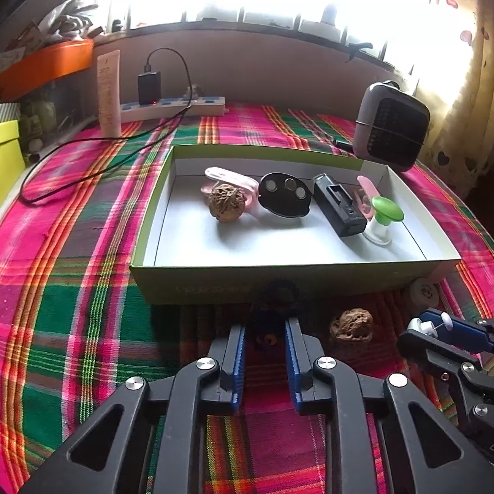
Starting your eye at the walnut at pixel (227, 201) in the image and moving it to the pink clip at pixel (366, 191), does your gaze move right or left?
right

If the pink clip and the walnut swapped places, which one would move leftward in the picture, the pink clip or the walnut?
the pink clip

